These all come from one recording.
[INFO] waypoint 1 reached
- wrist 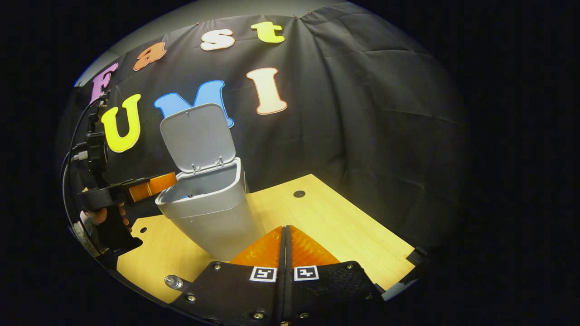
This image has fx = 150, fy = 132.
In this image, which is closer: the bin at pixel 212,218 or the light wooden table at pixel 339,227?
The bin.
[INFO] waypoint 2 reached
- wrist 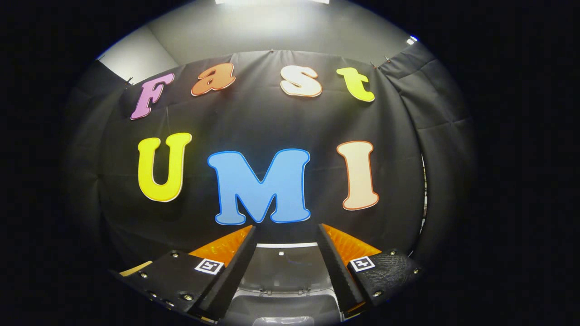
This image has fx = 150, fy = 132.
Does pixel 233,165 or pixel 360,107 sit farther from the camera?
Pixel 360,107.
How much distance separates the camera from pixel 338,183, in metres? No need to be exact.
Around 0.49 metres.
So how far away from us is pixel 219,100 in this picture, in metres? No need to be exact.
Around 0.47 metres.
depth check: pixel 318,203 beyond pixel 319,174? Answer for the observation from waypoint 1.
No.
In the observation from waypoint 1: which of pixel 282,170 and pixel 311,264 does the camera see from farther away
Pixel 282,170.
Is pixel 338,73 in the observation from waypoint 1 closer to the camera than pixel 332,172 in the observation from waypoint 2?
No.
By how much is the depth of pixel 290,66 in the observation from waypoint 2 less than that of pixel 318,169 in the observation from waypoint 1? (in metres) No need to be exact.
0.39 metres.
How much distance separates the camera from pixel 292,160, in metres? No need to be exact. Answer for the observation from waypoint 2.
Around 0.48 metres.
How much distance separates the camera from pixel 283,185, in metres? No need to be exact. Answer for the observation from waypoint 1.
Around 0.80 metres.
